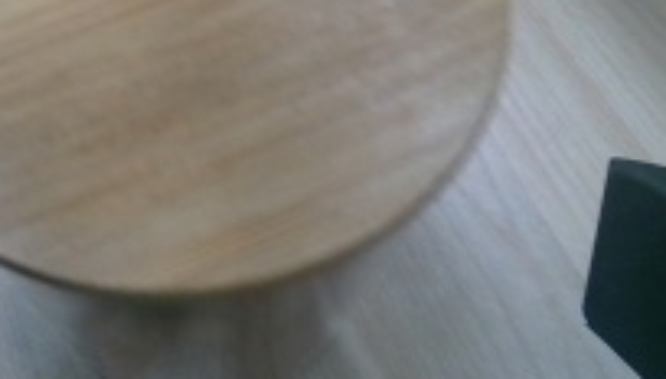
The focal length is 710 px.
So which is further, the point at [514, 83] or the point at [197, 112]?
the point at [514, 83]

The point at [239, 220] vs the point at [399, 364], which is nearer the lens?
the point at [239, 220]

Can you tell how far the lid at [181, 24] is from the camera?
6.7cm

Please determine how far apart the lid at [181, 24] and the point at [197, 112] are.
1.0cm

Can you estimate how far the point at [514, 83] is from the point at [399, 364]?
7.1cm

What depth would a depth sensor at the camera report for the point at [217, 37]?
6.7cm

